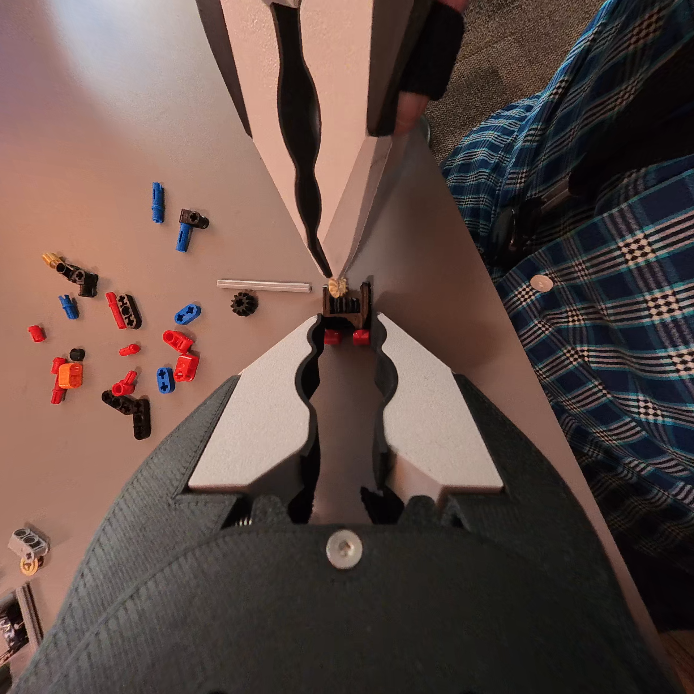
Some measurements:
<question>Roughly how far is pixel x=513, y=243 from pixel x=281, y=327 in the actual scene? Round it. Reply in plain English.</question>
<answer>Going straight from pixel x=513, y=243 to pixel x=281, y=327 covers 5 inches.</answer>
<question>Estimate how far from the lens pixel x=434, y=295 is. Round it. Reply in plain English.</question>
<answer>The camera is separated from pixel x=434, y=295 by 6 inches.</answer>
<question>Need to know the nearer one: pixel x=435, y=108 or pixel x=375, y=668. Reply in plain English.</question>
<answer>Between pixel x=435, y=108 and pixel x=375, y=668, the one closer to the camera is pixel x=375, y=668.</answer>
<question>Pixel x=281, y=327 — depth? Round it. Reply in plain English.</question>
<answer>The z-distance from the camera to pixel x=281, y=327 is 6 inches.</answer>
<question>For pixel x=134, y=463 and pixel x=531, y=480, how much farther from the camera is the first? Round it. Reply in plain English.</question>
<answer>Compared with pixel x=531, y=480, pixel x=134, y=463 is farther from the lens by 4 inches.</answer>
